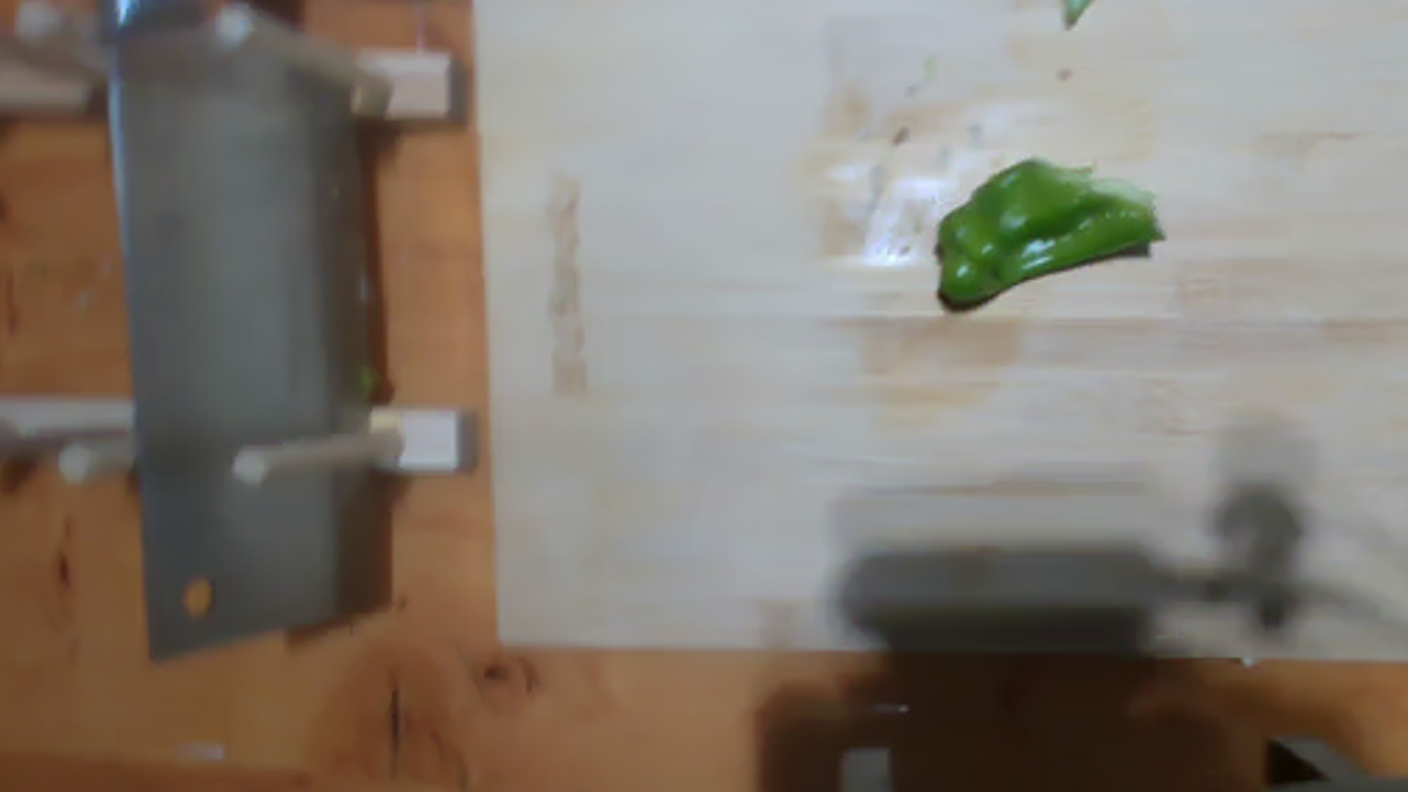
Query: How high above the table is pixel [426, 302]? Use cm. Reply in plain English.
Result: It's 0.0 cm up.
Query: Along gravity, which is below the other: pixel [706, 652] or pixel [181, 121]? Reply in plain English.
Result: It's pixel [706, 652].
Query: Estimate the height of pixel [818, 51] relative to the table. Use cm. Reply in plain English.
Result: Its height is 1.5 cm.
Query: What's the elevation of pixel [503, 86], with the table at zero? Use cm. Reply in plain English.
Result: It's 1.6 cm up.
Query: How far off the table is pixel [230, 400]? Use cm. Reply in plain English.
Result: It's 6.9 cm up.
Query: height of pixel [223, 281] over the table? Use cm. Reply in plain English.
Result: Its height is 6.9 cm.
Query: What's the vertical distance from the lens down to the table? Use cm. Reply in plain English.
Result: It's 42.4 cm up.
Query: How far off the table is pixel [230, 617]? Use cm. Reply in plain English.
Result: It's 7.2 cm up.
